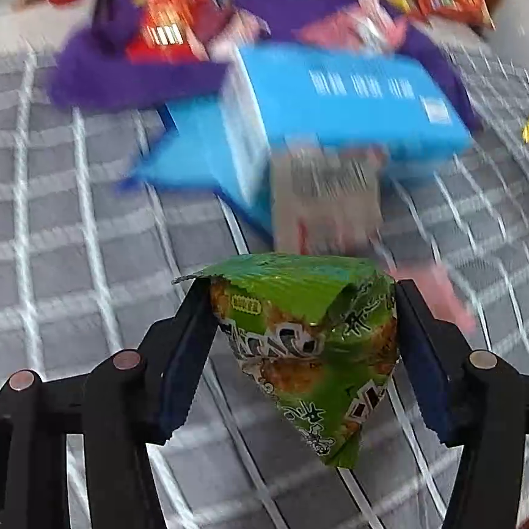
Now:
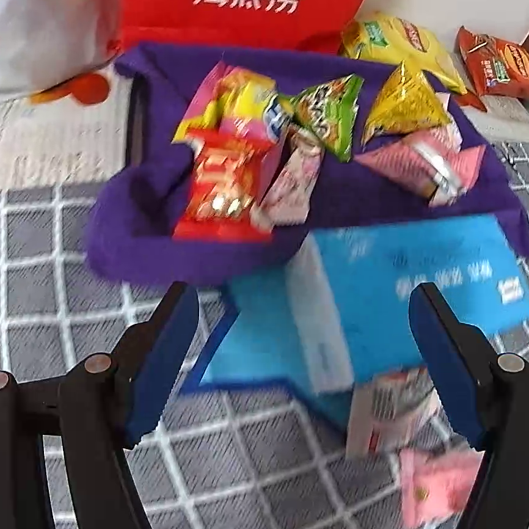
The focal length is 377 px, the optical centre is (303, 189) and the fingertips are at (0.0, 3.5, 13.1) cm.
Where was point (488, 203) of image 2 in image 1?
[414, 54]
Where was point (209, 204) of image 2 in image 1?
[157, 35]
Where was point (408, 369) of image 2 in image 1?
[325, 148]
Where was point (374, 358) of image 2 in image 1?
[290, 128]
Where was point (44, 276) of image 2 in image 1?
[12, 114]
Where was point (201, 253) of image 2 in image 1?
[146, 69]
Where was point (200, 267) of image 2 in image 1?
[144, 83]
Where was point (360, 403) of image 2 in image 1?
[280, 179]
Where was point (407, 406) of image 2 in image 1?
[333, 197]
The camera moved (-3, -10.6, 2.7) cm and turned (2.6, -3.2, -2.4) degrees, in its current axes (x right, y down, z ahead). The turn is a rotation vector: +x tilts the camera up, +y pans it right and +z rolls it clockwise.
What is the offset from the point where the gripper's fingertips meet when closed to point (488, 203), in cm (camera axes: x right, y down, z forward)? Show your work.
Match in image 1: (414, 54)
Lens distortion: too large to triangulate
Estimated depth ≈ 32.3 cm
Right of the camera ≈ 17.5 cm
Down from the camera ≈ 1.3 cm
Offset = (right, down, depth) - fingertips = (17.5, 1.3, 32.3) - (0.0, 3.5, 13.1) = (17.5, -2.2, 19.2) cm
Between the fingers? no
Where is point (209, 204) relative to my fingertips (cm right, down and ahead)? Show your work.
Match in image 1: (157, 35)
Lens distortion: too large to triangulate
Estimated depth ≈ 20.5 cm
Right of the camera = (x - centre x) × depth / focal length = (209 - 303) × 20.5 / 377 = -5.1 cm
Down from the camera = (y - centre y) × depth / focal length = (204 - 189) × 20.5 / 377 = 0.8 cm
Offset = (right, down, depth) - fingertips = (-5.1, 0.8, 20.5) - (0.0, 3.5, 13.1) = (-5.1, -2.7, 7.4) cm
Between the fingers? no
